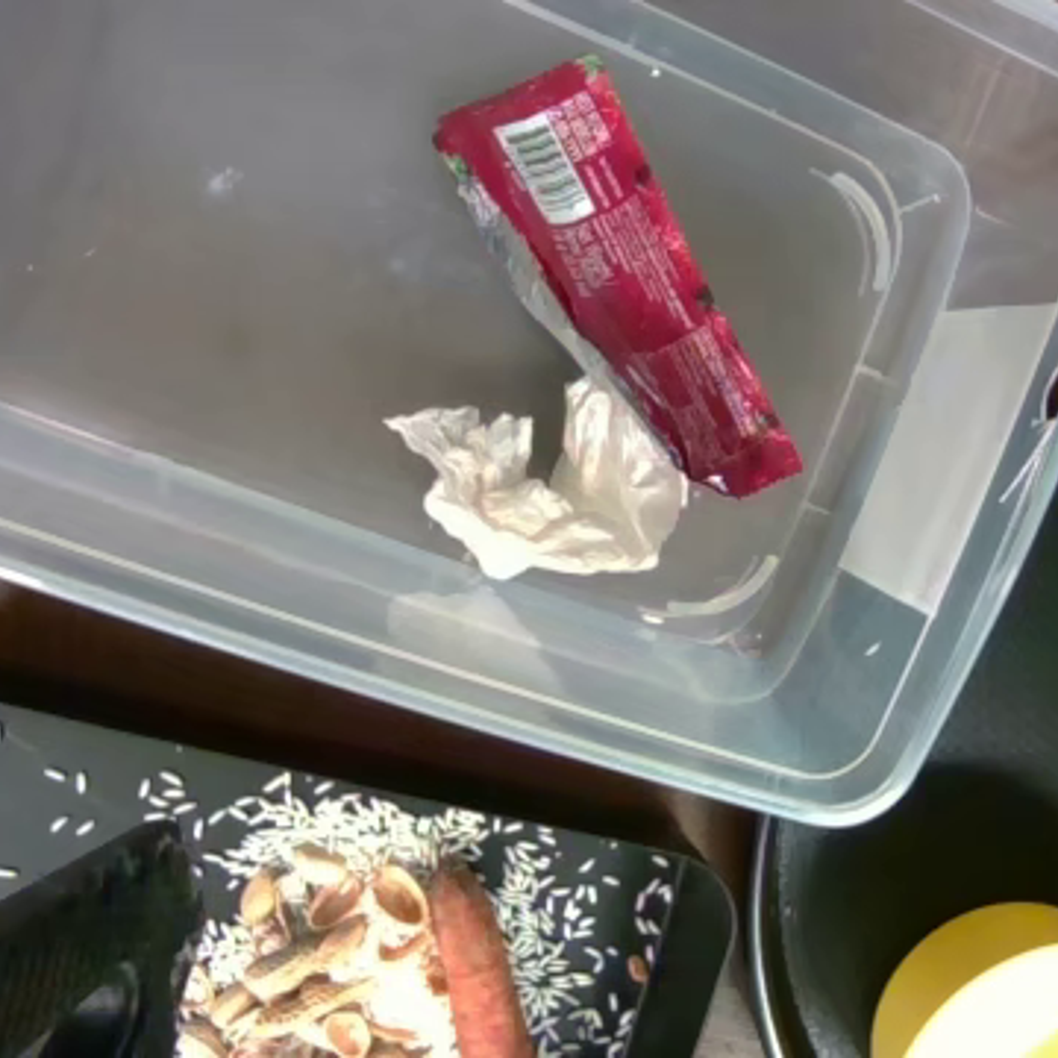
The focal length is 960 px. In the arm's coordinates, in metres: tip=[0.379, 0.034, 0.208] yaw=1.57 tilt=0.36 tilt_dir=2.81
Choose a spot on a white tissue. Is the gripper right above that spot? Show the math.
White tissue: pixel (586, 524)
Spot straight below the gripper: (589, 574)
Gap right in the image ≈ -0.001 m
Gap up in the image ≈ 0.014 m
Image right, in the arm's axes = (cos(yaw), sin(yaw)) = (cos(1.57), sin(1.57)) = (0.001, 1.000)
Image up, in the arm's axes = (-sin(yaw), cos(yaw)) = (-1.000, 0.001)
Move = gap right * image right + gap up * image up = -0.001 * (0.001, 1.000) + 0.014 * (-1.000, 0.001) = (-0.014, -0.001) m
New position = tip + move = (0.379, 0.034) + (-0.014, -0.001) = (0.365, 0.033) m
Length of the move = sqrt((-0.014)^2 + (-0.001)^2) = 0.014 m
Lined up (within 0.02 m)? 0.014 < 0.02, so yes
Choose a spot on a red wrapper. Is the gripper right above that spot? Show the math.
Red wrapper: pixel (539, 148)
Spot straight below the gripper: (589, 574)
Gap right in the image ≈ -0.014 m
Gap up in the image ≈ 0.120 m
Image right, in the arm's axes = (cos(yaw), sin(yaw)) = (cos(1.57), sin(1.57)) = (0.001, 1.000)
Image up, in the arm's axes = (-sin(yaw), cos(yaw)) = (-1.000, 0.001)
Move = gap right * image right + gap up * image up = -0.014 * (0.001, 1.000) + 0.120 * (-1.000, 0.001) = (-0.120, -0.014) m
New position = tip + move = (0.379, 0.034) + (-0.120, -0.014) = (0.259, 0.020) m
Length of the move = sqrt((-0.120)^2 + (-0.014)^2) = 0.121 m
Lined up (within 0.02 m)? 0.121 >= 0.02, so no
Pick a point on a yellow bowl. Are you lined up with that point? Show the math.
Yellow bowl: pixel (1015, 985)
Spot straight below the gripper: (589, 574)
Gap right in the image ≈ 0.135 m
Gap up in the image ≈ -0.134 m
Image right, in the arm's axes = (cos(yaw), sin(yaw)) = (cos(1.57), sin(1.57)) = (0.001, 1.000)
Image up, in the arm's axes = (-sin(yaw), cos(yaw)) = (-1.000, 0.001)
Move = gap right * image right + gap up * image up = 0.135 * (0.001, 1.000) + (-0.134) * (-1.000, 0.001) = (0.134, 0.135) m
New position = tip + move = (0.379, 0.034) + (0.134, 0.135) = (0.513, 0.169) m
Length of the move = sqrt(0.134^2 + 0.135^2) = 0.190 m
Lined up (within 0.02 m)? 0.190 >= 0.02, so no
